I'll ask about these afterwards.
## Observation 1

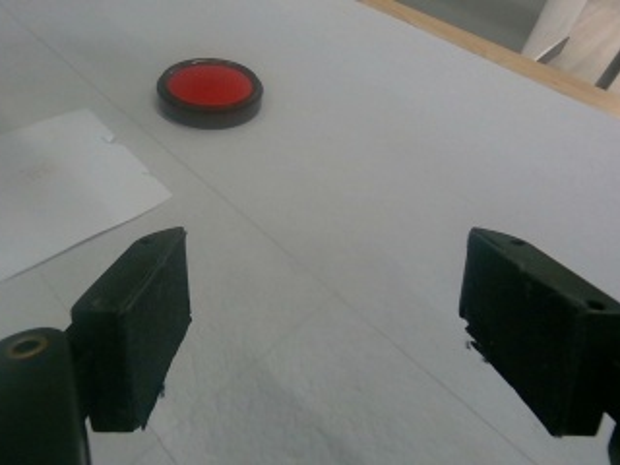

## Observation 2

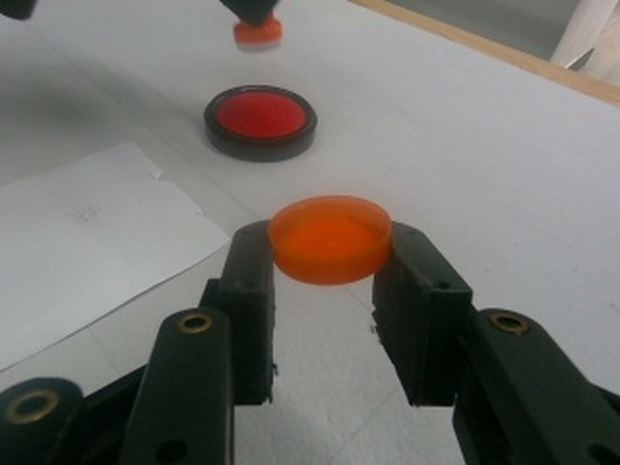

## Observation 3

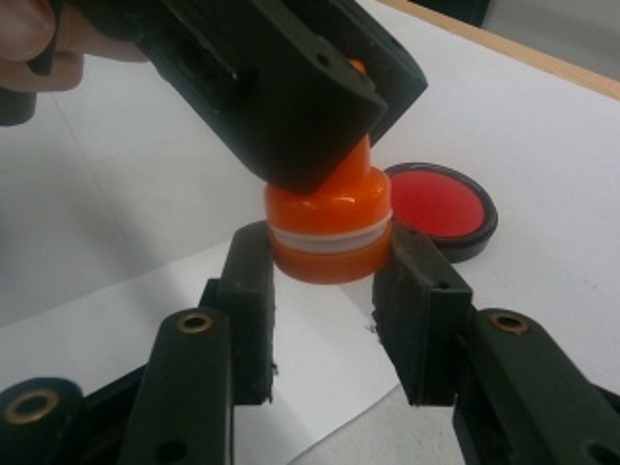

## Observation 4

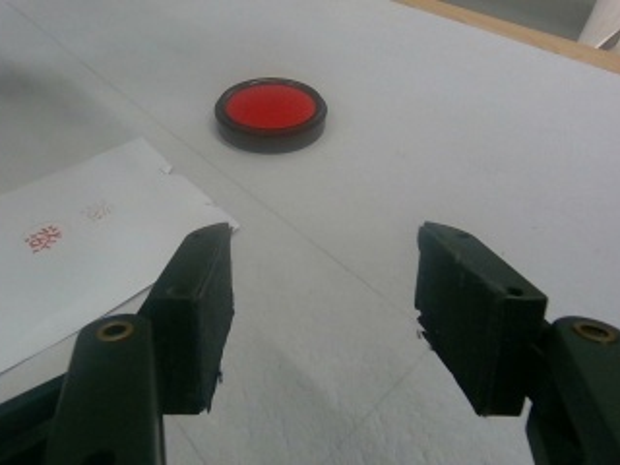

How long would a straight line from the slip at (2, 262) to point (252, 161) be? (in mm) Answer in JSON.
{"result_mm": 131}

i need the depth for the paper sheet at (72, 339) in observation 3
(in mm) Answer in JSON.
{"result_mm": 168}

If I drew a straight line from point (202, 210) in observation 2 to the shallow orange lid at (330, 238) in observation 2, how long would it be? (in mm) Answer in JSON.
{"result_mm": 124}

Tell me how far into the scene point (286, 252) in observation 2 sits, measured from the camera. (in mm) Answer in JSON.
{"result_mm": 94}

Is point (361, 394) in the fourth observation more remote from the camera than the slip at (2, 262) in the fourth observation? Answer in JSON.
{"result": false}

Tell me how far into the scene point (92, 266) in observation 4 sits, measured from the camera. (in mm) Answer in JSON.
{"result_mm": 181}

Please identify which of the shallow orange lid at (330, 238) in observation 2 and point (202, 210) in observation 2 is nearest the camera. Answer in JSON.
{"result": "shallow orange lid at (330, 238) in observation 2"}

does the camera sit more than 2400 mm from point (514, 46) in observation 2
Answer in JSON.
{"result": false}

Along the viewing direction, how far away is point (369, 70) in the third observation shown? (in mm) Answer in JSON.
{"result_mm": 87}

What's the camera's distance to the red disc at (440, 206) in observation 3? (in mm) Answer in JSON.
{"result_mm": 226}

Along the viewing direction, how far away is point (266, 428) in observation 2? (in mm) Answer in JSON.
{"result_mm": 141}

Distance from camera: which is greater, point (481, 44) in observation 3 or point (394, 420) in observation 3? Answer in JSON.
{"result": "point (481, 44) in observation 3"}

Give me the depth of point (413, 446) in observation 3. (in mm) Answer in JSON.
{"result_mm": 149}

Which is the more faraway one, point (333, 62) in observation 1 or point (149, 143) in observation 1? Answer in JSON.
{"result": "point (333, 62) in observation 1"}

